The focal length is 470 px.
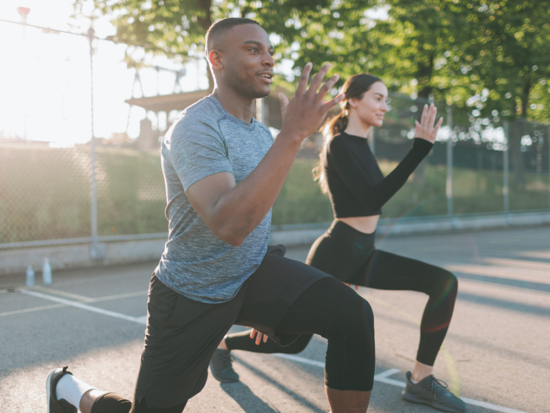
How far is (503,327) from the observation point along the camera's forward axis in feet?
15.3

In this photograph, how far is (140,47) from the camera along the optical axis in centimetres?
953

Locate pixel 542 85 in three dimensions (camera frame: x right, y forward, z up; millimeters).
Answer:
(12437, 21844, 5642)

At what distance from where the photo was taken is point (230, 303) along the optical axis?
204cm

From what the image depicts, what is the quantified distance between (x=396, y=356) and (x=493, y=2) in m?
17.9

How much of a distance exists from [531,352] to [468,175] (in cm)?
1252

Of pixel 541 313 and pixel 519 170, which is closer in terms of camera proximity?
pixel 541 313

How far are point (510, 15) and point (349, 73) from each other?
6973mm

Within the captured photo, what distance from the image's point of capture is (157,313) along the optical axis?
6.72ft

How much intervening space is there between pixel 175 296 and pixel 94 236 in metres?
6.94

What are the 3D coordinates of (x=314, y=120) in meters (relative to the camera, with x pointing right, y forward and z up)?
(0.13, 1.62, 0.30)

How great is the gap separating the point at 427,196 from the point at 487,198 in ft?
11.6

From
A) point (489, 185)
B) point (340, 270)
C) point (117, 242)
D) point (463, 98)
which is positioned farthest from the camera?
point (463, 98)

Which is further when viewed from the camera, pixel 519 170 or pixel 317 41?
pixel 519 170

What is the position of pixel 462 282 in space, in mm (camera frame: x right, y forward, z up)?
(2725, 6836, -1113)

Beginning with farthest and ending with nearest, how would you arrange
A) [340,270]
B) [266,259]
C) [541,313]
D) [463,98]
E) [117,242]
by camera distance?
[463,98]
[117,242]
[541,313]
[340,270]
[266,259]

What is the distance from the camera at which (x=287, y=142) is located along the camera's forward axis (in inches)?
63.3

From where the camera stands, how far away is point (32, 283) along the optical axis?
6898mm

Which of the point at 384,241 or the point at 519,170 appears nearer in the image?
the point at 384,241

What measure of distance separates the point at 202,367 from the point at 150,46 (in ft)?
29.6

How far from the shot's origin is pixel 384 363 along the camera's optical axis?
3.67 meters

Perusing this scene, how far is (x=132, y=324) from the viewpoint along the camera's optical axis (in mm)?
4738

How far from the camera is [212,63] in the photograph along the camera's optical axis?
2.10 metres
